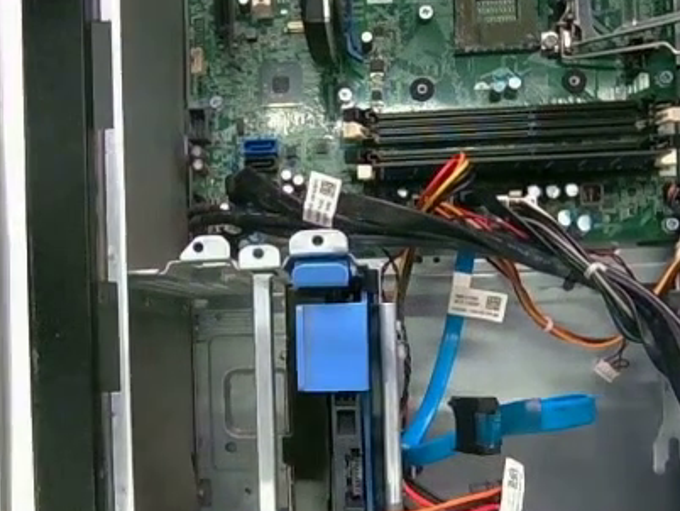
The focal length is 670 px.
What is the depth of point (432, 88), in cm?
33.6
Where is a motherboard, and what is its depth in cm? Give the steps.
Pixel: (371, 44)
Opposite edges: (190, 76), (677, 76)
Size in the image = 677 − 190 = 487 px
Actual size ≈ 24.2 cm
Distance = focal length × actual size ÷ size in the image = 670 × 24.2 ÷ 487 = 33.3 cm
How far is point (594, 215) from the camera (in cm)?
32.7
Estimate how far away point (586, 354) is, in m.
0.344
